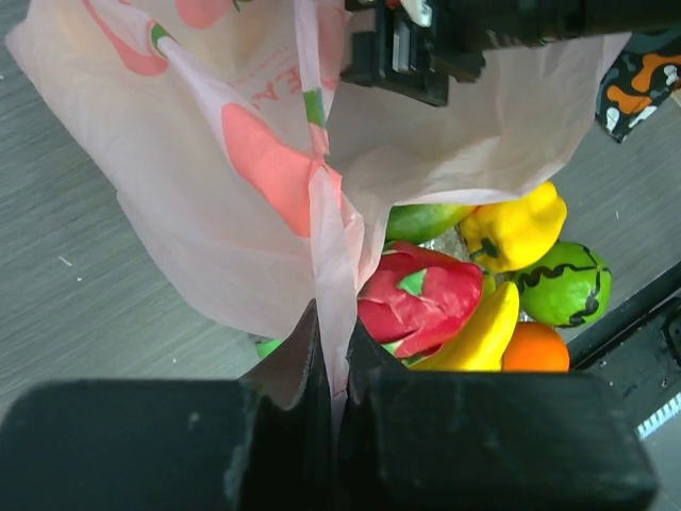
As the crow flies, the surface at x=302, y=367 to the surface at x=505, y=158 is 22.7 cm.
For the bag near x=332, y=320 versus the surface at x=631, y=215, closer to the camera is the bag near x=332, y=320.
As the crow flies, the dragon fruit near x=420, y=303 to the bag near x=332, y=320 is 20.1 cm.
From where the picture was taken, the surface at x=492, y=363 is about 34.9 cm away.
As for the surface at x=505, y=158 and the dragon fruit near x=420, y=303, the farther away is the dragon fruit near x=420, y=303.
The camera depth at the surface at x=468, y=494 is 2.9 cm.
Of the surface at x=111, y=95 and the surface at x=302, y=367, the lower depth value goes to the surface at x=302, y=367.
The surface at x=277, y=366 is at a depth of 8.8 cm.
